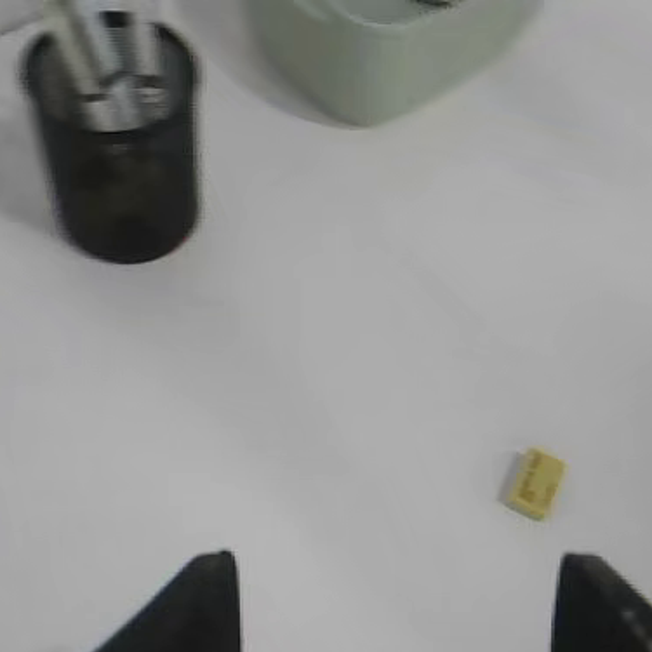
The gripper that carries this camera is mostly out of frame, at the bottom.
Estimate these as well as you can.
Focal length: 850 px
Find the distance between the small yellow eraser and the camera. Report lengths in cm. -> 43.6 cm
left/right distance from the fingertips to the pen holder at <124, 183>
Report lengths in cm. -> 12.9 cm left
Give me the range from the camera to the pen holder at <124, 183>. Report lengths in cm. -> 42.1 cm
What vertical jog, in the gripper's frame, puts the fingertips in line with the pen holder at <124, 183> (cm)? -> 1.8 cm up
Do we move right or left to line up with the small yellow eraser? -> right
